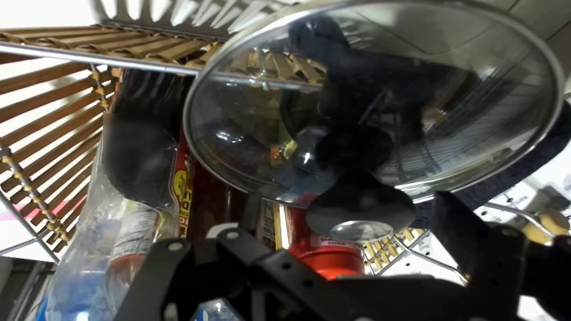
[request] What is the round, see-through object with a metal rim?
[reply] It is a glass lid.
[request] What's the spatial distance between the spot at (337, 259) and the black knob located at (361, 203)? No need to be exact.
[reply] Just about 13 cm.
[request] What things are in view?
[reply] A glass lid, a black gripper, slatted wooden mats, a clear plastic bottle, a red container and some metal wire are in view.
[request] Estimate the camera's range to the spot at (190, 223). No need to be exact.
[reply] About 23 cm.
[request] Where along the depth axis is the spot at (469, 168), counting from the camera? No need to be exact.
[reply] 20 cm or so.
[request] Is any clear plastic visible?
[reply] Yes, there is clear plastic at the lower left.
[request] Report the depth value at the black knob located at (361, 203). No need to be exact.
[reply] About 15 cm.
